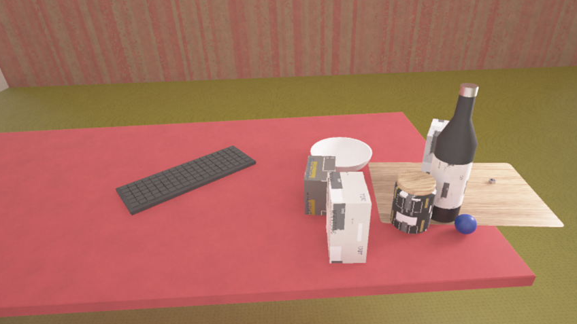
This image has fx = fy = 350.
[request] how far the ball at pixel <465, 223> from the bottle at pixel <454, 157>
[reply] 14.2cm
[request] So which is further, the point at <375, 186> or the bottle at pixel <454, 157>?
[reply] the point at <375, 186>
[request] Find the distance between the keyboard at pixel <182, 178> and the camera.
[reply] 93.9cm
[request] Is the ball at pixel <465, 223> more in the foreground than the point at <185, 190>?
[reply] yes
[request] Where along the depth axis is the box at pixel <317, 183>, counting from the camera?
[reply] 76.3cm
[request] The point at <292, 322> or the point at <131, 214>: which one is farther away from the camera?
[reply] the point at <292, 322>
[request] What depth would a depth sensor at the camera report for the point at <428, 198>?
[reply] 68.9cm
[request] Determine whether the point at <507, 256> is positioned at a distance of less than 200cm from the camera.
[reply] yes
